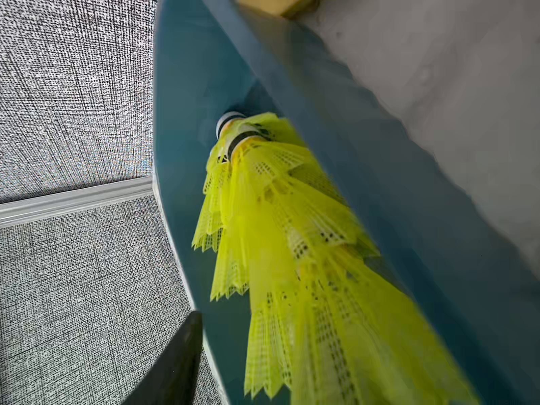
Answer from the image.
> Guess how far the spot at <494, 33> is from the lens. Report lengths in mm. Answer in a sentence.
The distance from the camera to the spot at <494, 33> is 67 mm.
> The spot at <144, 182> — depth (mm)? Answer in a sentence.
The estimated depth of the spot at <144, 182> from the camera is 638 mm.
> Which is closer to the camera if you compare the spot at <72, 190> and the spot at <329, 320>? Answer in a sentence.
Between the spot at <329, 320> and the spot at <72, 190>, the nearer to the camera turns out to be the spot at <329, 320>.
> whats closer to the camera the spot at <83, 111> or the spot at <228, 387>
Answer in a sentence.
Of the spot at <83, 111> and the spot at <228, 387>, the lower depth value goes to the spot at <228, 387>.
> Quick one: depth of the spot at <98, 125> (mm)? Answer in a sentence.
The range from the camera to the spot at <98, 125> is 425 mm.
